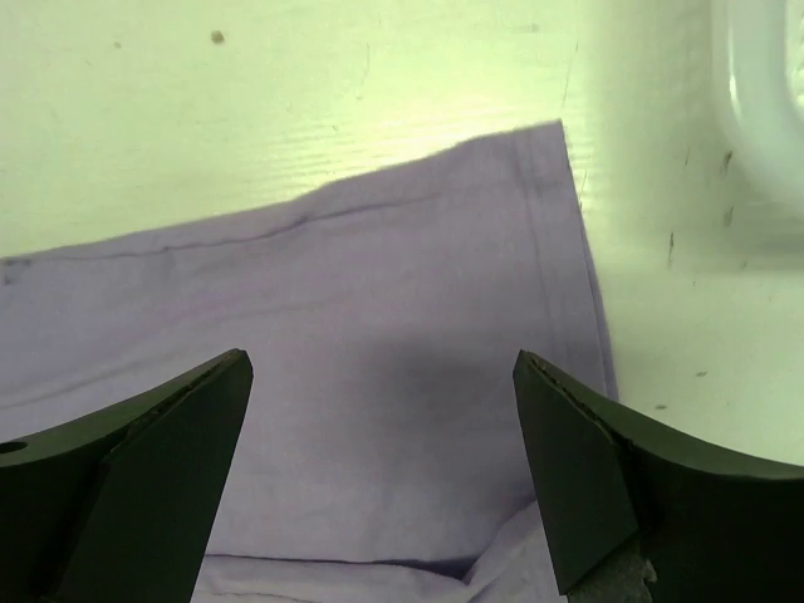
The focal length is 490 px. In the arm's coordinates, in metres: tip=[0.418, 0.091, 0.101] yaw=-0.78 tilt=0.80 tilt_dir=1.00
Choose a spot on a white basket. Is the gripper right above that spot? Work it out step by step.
White basket: pixel (766, 102)
Going straight down, the gripper lands at: (427, 325)
Offset right in the picture ~ 0.134 m
Offset up in the picture ~ 0.093 m
Picture right, in the arm's axes = (cos(yaw), sin(yaw)) = (cos(-0.78), sin(-0.78)) = (0.711, -0.703)
Picture up, in the arm's axes = (-sin(yaw), cos(yaw)) = (0.703, 0.711)
Move = offset right * picture right + offset up * picture up = 0.134 * (0.711, -0.703) + 0.093 * (0.703, 0.711) = (0.161, -0.028) m
New position = tip + move = (0.418, 0.091) + (0.161, -0.028) = (0.579, 0.063) m
Length of the move = sqrt(0.161**2 + (-0.028)**2) = 0.163 m
Lined up (within 0.02 m)? 0.163 >= 0.02, so no
